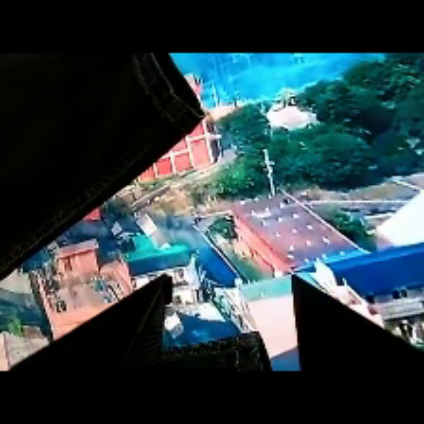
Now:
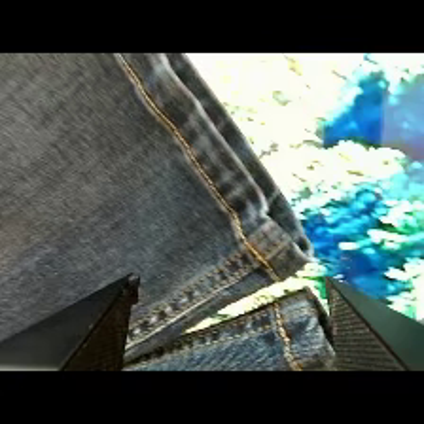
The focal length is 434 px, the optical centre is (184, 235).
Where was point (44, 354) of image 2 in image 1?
on the gripper
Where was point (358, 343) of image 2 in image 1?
on the gripper
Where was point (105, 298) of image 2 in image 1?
on the gripper
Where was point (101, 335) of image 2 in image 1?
on the gripper
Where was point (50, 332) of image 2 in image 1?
on the gripper
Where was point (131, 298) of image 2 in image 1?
on the gripper
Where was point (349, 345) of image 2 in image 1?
on the gripper
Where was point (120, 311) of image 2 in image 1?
on the gripper
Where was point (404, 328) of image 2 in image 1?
on the gripper
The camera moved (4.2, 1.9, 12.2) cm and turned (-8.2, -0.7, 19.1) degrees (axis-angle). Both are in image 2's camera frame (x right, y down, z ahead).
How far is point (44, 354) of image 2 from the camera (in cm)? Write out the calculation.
Match in image 1: it moves with the camera, so can't triangulate
Estimated depth ≈ 10.5 cm
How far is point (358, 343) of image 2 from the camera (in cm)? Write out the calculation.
Match in image 1: it moves with the camera, so can't triangulate
Estimated depth ≈ 13.2 cm
